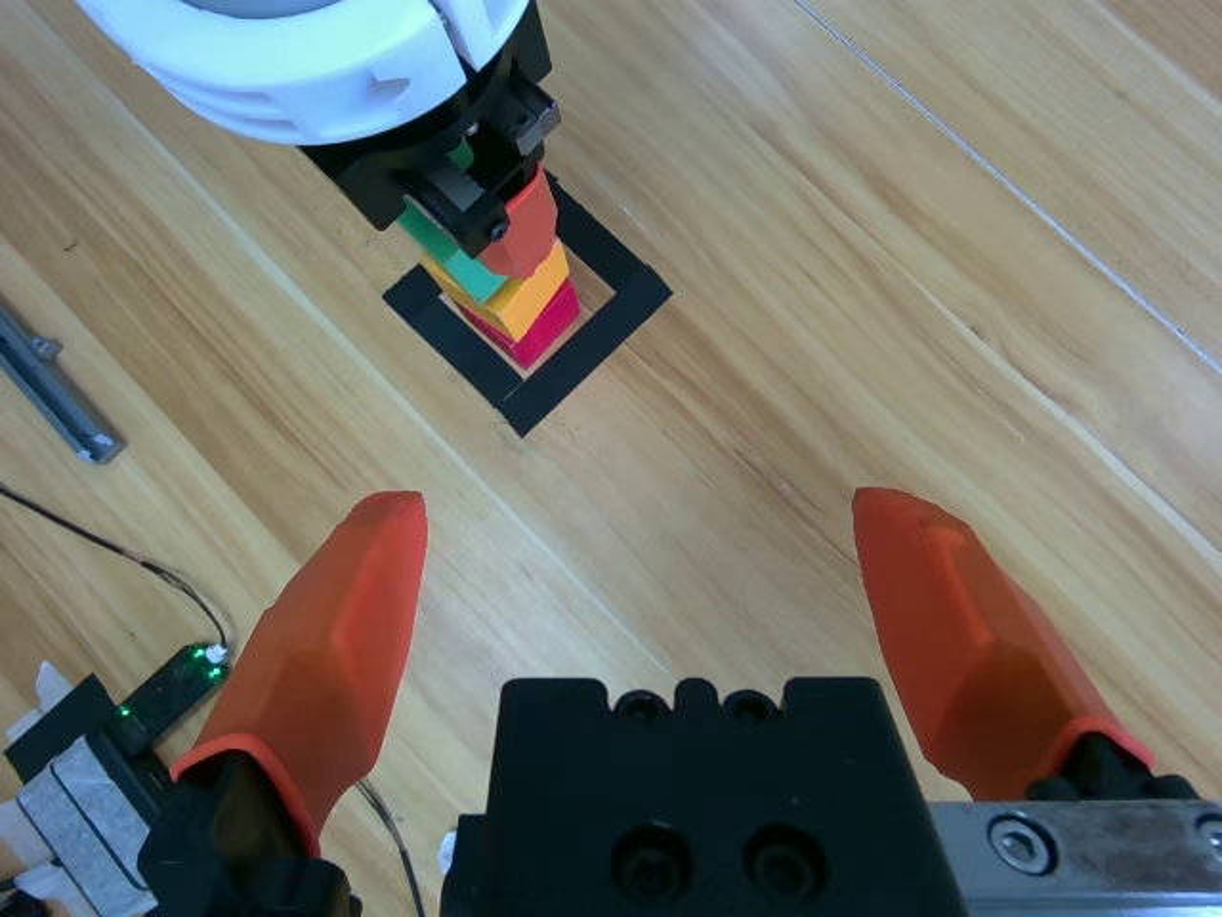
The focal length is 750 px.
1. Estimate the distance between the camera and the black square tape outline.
about 36.7 centimetres
